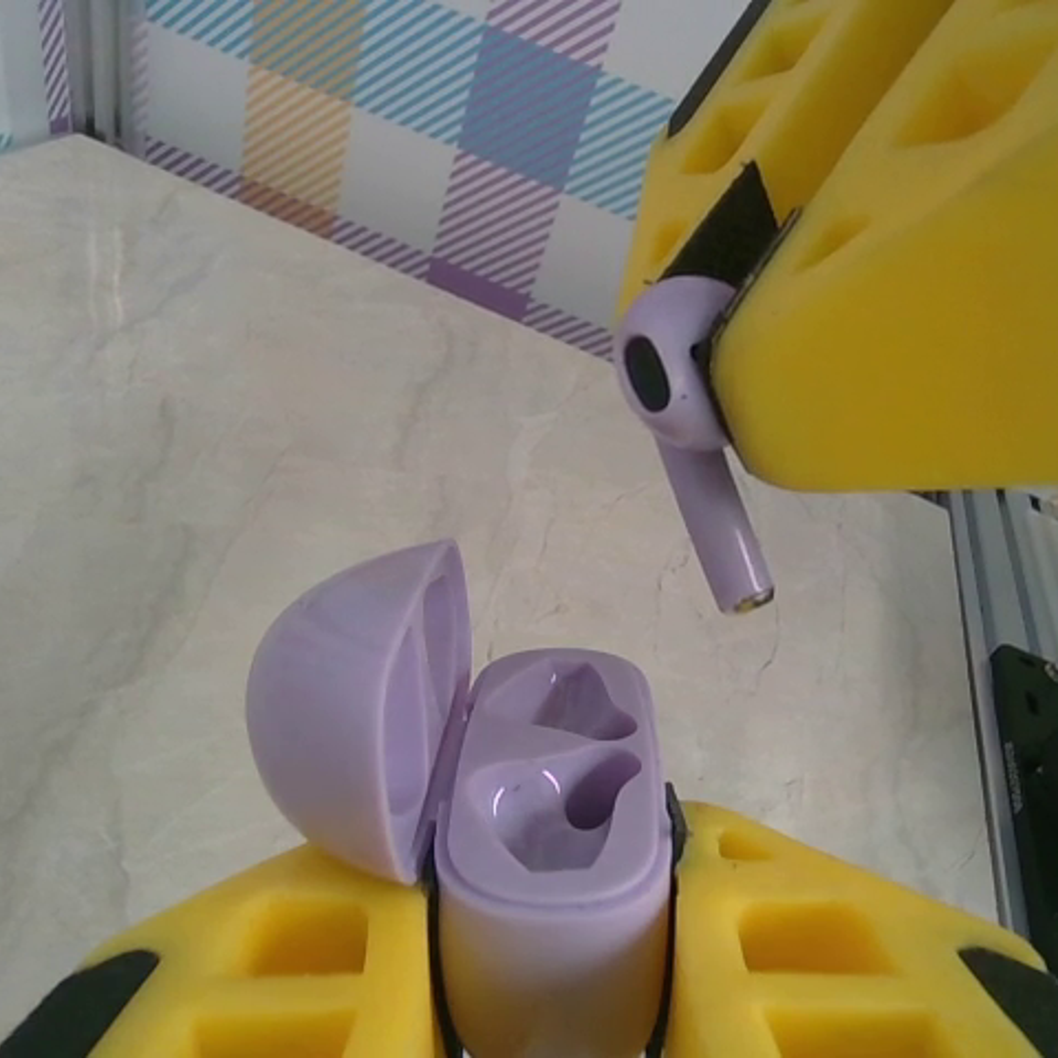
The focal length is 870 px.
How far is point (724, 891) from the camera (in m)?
0.071
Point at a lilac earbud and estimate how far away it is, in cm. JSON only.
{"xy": [673, 318], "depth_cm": 7.3}
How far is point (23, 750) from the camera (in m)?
0.296
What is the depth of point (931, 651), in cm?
49.0
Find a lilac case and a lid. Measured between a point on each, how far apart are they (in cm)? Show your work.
Lilac case: at (525, 770), depth ≈ 8.1 cm
Lid: at (358, 677), depth ≈ 7.0 cm
Difference across the image ≈ 1.7 cm
Depth difference = 8.1 − 7.0 = 1.1 cm
Straight-line distance = √(difference across the image² + depth difference²) = √(1.7² + 1.1²) = 2.0 cm
